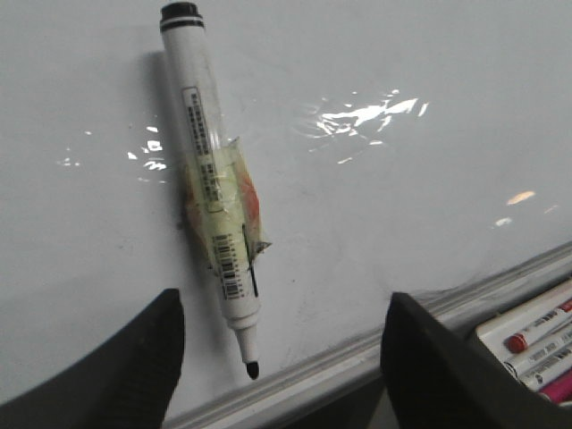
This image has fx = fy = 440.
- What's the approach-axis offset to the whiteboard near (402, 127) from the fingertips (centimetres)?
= 13.0
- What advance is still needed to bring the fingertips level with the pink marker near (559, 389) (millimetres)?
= 205
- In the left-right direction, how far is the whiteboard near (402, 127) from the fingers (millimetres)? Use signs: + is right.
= +63
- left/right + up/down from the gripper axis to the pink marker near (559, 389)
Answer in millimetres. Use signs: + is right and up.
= [+242, -223]
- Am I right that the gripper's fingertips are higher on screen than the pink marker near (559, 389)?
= yes
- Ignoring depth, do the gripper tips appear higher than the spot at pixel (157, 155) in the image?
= no
